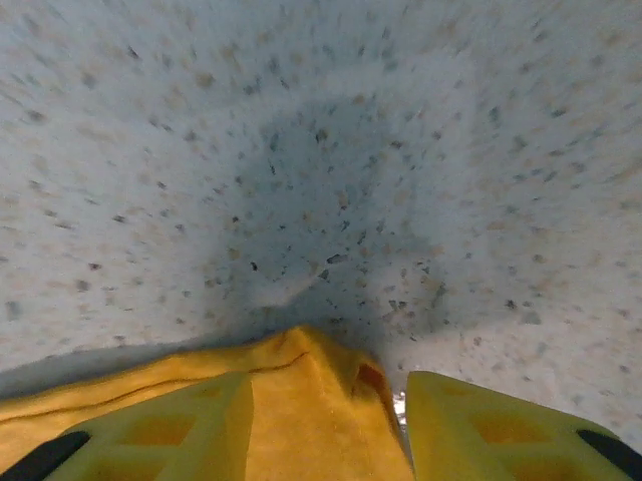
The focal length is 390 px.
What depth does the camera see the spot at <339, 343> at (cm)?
Close to 10.5 centimetres.

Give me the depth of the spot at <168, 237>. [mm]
Depth: 98 millimetres.

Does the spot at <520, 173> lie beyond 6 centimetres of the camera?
yes

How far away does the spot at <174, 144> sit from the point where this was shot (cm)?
About 9.2 centimetres from the camera.

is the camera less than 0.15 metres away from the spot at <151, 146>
yes

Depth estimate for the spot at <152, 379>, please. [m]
0.104 metres, roughly.

